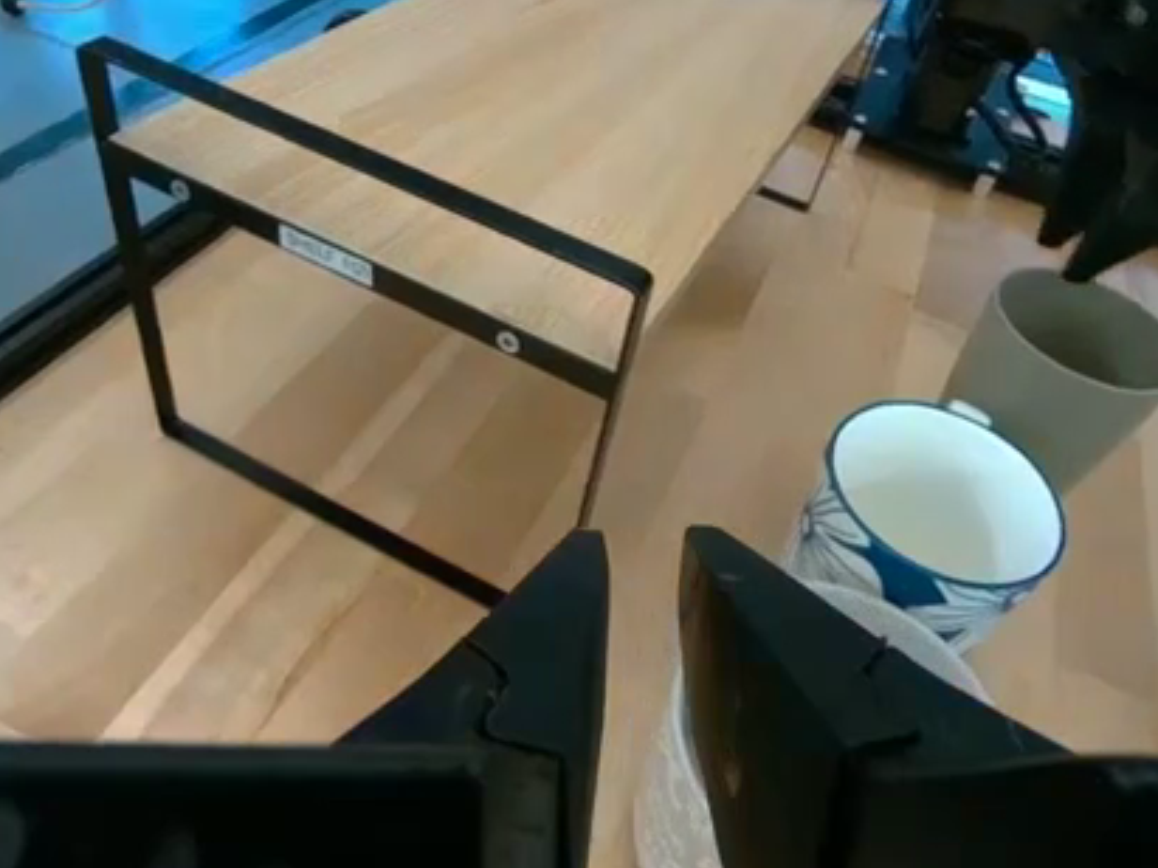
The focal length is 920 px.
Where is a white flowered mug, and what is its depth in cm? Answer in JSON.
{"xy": [934, 531], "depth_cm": 30.6}
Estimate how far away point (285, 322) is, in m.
0.48
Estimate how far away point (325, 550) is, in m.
0.38
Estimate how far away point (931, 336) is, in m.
0.56
